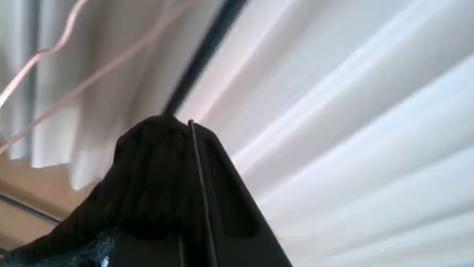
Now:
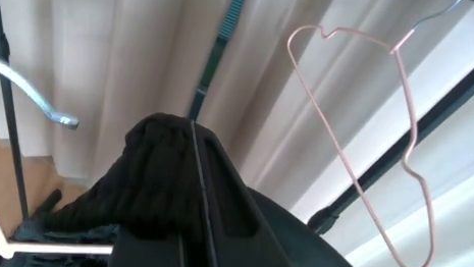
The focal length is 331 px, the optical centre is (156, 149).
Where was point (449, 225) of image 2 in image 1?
[301, 137]
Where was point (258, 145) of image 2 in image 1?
[118, 58]
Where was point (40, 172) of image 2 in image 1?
out of view
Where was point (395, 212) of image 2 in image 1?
[254, 127]
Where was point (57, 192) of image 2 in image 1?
out of view
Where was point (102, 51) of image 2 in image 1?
out of view
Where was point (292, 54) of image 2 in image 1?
out of view
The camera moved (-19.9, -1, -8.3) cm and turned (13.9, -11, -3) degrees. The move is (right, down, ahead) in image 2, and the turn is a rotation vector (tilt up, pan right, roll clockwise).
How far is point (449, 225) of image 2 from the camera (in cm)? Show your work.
In image 1: (301, 137)
Lens distortion: too large to triangulate
Estimated depth ≈ 71.8 cm
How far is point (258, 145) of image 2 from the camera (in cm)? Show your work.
In image 1: (118, 58)
Lens distortion: small
Without the rotation = (118, 58) rotated by (-13.9, 11, 3) degrees = (185, 141)
Shift in x = 185 − 258 = -73 px
Pixels from centre = 185 − 156 = 29 px
Depth = (focal length × move right − pixels from centre × move ahead) / shift = (331 × (-19.9) − 29 × (-8.3)) / (-73) = (-6586.9 − (-240.7)) / (-73) = -6346.2 / (-73) = 86.9 cm
